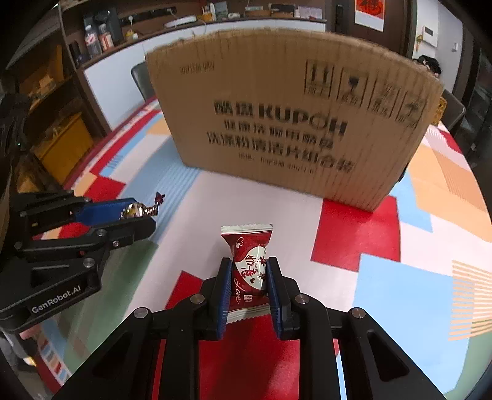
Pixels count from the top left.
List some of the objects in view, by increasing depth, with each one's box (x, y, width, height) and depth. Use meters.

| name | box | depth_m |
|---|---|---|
| cardboard box | [146, 29, 297, 181] | 0.106 |
| dark chair | [131, 62, 24, 39] | 0.539 |

